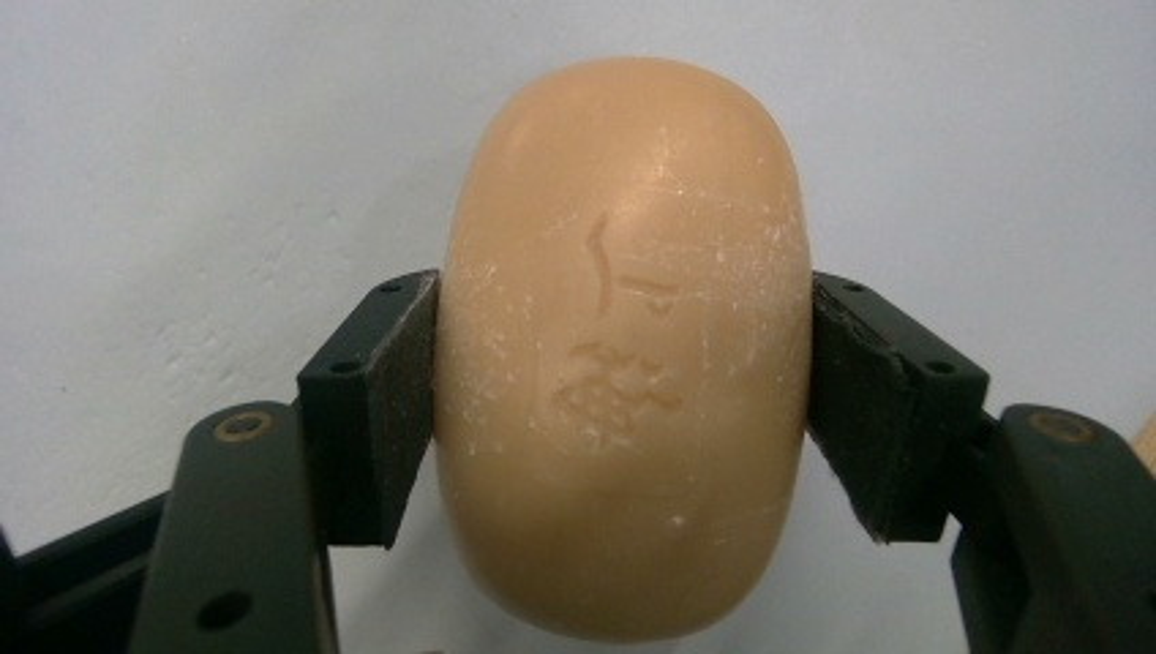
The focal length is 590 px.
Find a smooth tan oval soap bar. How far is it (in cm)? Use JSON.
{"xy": [622, 312], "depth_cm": 8.0}
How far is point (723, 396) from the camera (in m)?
0.08
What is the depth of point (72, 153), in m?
0.13
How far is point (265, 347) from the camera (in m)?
0.13
